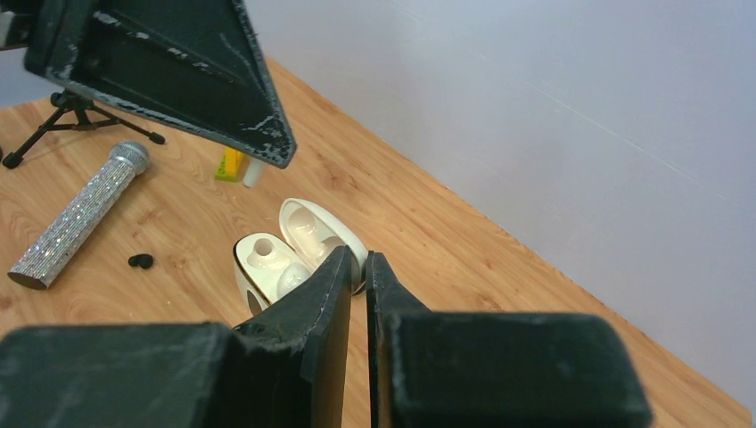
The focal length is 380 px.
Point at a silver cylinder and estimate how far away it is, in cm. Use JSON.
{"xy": [40, 265], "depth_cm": 41.5}
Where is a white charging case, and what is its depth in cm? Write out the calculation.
Location: (276, 265)
Opposite edges: (235, 264), (356, 237)
Span in pixels = √((356 - 235)² + (264 - 237)²) = 124 px
Physical span ≈ 5.1 cm
Depth = focal length · physical span / span in pixels = 380 · 5.1 / 124 = 15.6 cm
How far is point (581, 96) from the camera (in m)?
0.490
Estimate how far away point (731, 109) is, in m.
0.403
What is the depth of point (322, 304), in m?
0.089
